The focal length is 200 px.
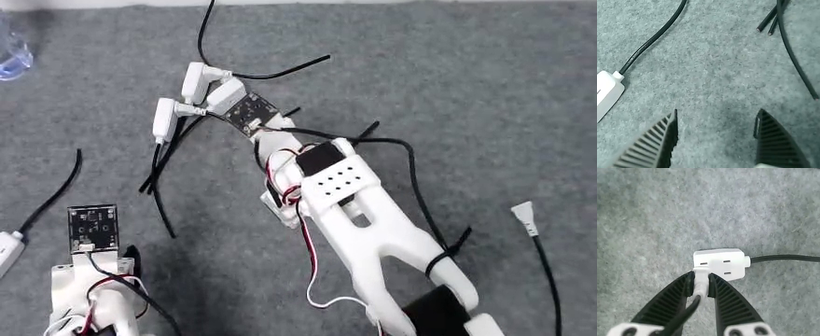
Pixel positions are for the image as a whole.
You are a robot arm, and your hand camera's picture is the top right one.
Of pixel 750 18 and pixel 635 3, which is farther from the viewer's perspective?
pixel 635 3

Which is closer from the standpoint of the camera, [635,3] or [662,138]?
[662,138]

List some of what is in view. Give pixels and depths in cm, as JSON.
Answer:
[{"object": "lone socket", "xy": [597, 97], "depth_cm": 19.1}]

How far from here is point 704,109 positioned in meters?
0.17

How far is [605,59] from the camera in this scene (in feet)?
0.74

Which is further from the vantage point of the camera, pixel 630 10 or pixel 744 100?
pixel 630 10

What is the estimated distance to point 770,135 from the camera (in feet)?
0.33

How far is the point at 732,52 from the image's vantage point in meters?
0.19

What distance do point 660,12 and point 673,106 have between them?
0.11 meters

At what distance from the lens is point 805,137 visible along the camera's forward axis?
0.15m

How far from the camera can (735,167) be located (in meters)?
0.15

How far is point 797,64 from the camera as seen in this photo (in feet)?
0.53

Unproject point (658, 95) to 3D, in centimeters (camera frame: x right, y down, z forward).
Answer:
(-4.8, 1.1, 19.2)

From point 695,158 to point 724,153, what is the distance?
0.02 meters

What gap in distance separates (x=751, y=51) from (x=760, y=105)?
0.05 metres

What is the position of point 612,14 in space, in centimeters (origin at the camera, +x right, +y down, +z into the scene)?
(-12.1, -8.7, 24.9)

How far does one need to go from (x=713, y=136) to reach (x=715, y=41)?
0.09 m

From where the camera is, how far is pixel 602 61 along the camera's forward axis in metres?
0.23
